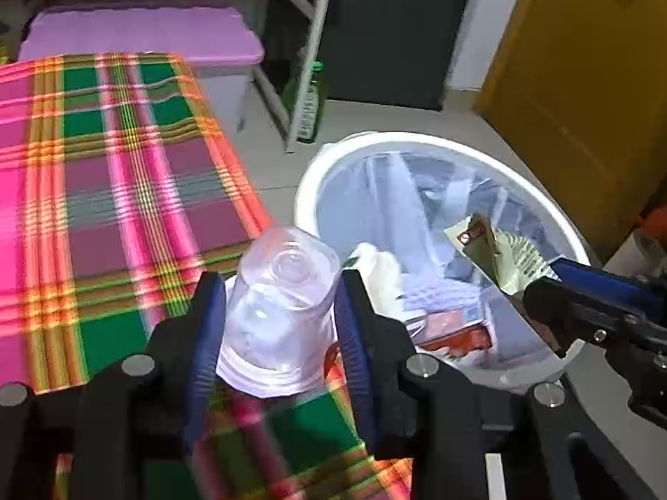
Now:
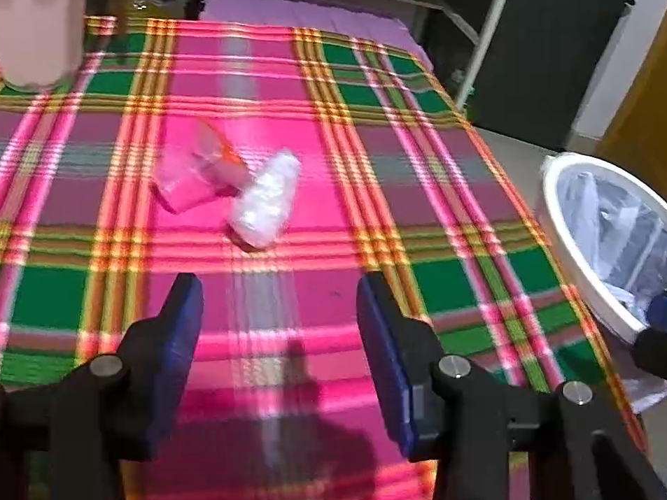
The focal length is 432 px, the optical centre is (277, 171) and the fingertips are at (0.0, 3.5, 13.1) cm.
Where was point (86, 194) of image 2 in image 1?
out of view
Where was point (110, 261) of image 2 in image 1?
out of view
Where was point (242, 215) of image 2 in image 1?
out of view
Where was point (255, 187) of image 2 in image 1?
out of view
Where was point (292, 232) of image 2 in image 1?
out of view
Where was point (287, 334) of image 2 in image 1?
out of view
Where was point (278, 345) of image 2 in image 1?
out of view
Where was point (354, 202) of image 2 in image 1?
[34, 258]
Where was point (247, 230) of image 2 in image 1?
out of view
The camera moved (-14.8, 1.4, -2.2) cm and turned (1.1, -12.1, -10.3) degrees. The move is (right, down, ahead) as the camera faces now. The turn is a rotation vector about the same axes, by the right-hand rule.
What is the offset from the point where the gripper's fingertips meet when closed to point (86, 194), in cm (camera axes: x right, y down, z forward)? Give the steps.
In image 1: out of view, so can't triangulate
Estimated depth ≈ 23.2 cm
Right of the camera ≈ -11.0 cm
Down from the camera ≈ 1.3 cm
Offset = (right, down, depth) − fingertips = (-11.0, 1.3, 23.2) − (0.0, 3.5, 13.1) = (-11.0, -2.2, 10.1) cm
Would the fingertips close on that exact spot? no
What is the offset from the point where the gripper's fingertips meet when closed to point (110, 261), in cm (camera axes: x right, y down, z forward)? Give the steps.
In image 1: out of view, so can't triangulate
Estimated depth ≈ 20.2 cm
Right of the camera ≈ -8.4 cm
Down from the camera ≈ 4.5 cm
Offset = (right, down, depth) − fingertips = (-8.4, 4.5, 20.2) − (0.0, 3.5, 13.1) = (-8.4, 1.0, 7.1) cm
Would the fingertips close on that exact spot? no
